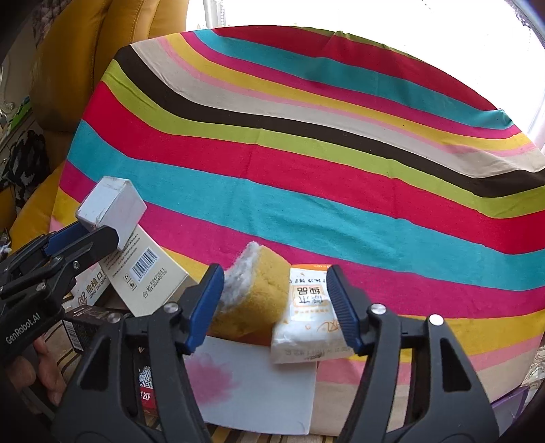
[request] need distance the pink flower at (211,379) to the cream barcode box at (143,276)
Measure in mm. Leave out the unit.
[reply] 83
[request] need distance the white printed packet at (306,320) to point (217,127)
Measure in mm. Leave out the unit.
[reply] 303
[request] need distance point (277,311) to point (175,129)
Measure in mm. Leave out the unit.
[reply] 328
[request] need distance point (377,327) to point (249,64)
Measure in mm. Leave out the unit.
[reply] 516
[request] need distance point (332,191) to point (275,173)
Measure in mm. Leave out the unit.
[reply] 70
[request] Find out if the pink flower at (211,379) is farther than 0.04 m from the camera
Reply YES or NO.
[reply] YES.
